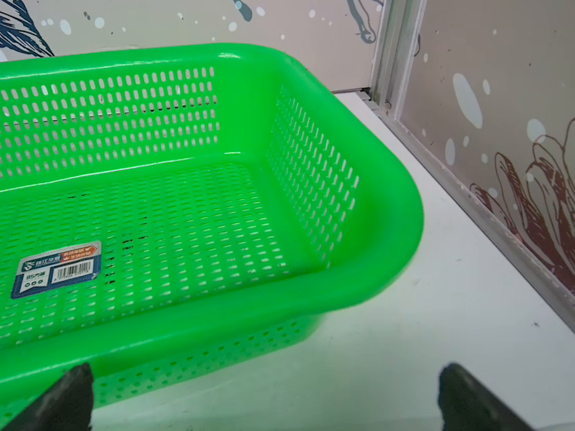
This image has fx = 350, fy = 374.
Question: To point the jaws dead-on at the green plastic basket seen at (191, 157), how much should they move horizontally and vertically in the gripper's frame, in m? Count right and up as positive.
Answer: [-0.075, -0.041]

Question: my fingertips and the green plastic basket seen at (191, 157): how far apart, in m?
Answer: 0.264

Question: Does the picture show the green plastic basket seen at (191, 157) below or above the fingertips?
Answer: above

